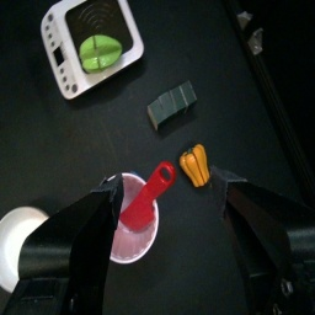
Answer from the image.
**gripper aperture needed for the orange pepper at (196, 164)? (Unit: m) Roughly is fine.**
0.05 m.

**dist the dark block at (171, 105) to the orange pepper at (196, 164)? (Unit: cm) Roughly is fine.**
10 cm.

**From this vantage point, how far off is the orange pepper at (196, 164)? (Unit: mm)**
367 mm.

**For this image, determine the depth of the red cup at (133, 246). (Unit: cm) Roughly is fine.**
31 cm.

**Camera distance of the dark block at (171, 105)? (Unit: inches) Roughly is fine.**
15 in.

